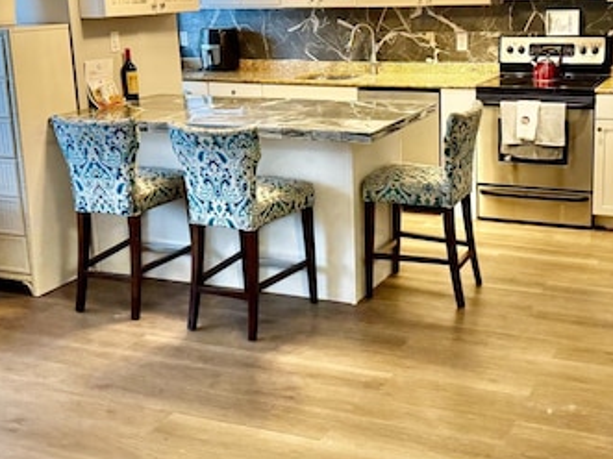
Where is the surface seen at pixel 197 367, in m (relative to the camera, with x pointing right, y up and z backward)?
(-0.45, -0.57, -3.49)

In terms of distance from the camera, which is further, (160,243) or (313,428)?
(160,243)

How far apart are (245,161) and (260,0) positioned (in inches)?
113

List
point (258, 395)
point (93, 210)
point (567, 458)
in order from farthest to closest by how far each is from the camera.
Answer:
point (93, 210), point (258, 395), point (567, 458)

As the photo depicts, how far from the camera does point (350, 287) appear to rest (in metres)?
3.98

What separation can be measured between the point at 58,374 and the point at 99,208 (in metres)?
0.82

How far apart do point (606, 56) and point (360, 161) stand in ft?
7.47

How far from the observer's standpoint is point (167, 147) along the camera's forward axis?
4.30m

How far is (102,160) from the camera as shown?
151 inches

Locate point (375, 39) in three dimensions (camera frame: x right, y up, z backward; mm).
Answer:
(523, 1455, -5961)

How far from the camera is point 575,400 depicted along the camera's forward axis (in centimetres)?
296

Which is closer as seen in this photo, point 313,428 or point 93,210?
point 313,428

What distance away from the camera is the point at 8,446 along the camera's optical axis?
3.02 meters

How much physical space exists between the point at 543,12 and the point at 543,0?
0.08 m

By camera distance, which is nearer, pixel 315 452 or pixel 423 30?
pixel 315 452

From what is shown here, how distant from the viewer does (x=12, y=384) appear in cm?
348

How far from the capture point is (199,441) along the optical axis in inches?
116

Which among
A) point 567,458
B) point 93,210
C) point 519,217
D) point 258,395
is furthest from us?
point 519,217

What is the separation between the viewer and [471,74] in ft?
18.1

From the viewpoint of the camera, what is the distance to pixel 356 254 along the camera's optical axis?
392 cm

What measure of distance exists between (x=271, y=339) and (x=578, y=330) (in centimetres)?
139

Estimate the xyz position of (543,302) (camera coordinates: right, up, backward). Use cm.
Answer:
(117, -36, -386)

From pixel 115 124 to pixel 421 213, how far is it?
2469mm
